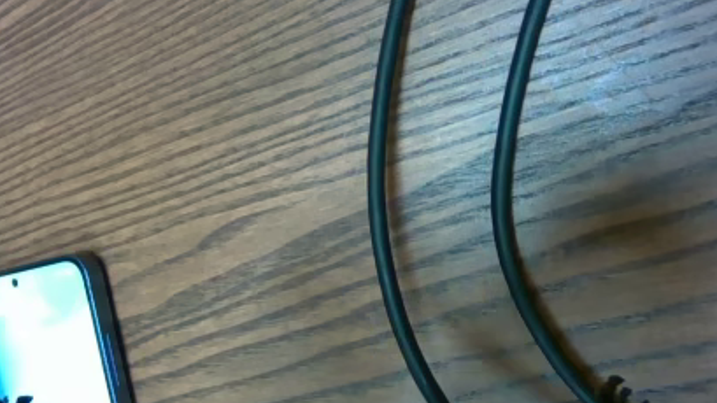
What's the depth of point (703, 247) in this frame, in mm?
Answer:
135 millimetres
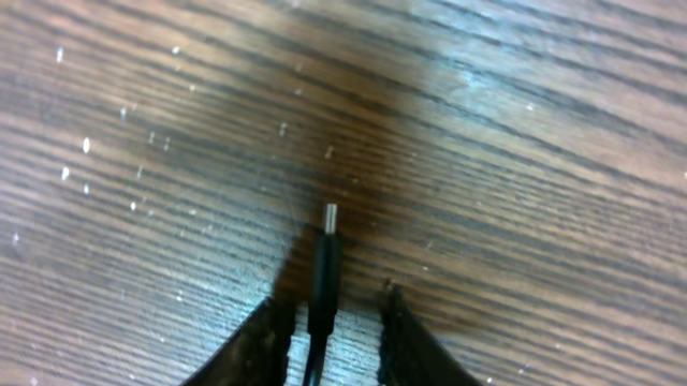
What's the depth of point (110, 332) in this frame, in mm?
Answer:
105 millimetres
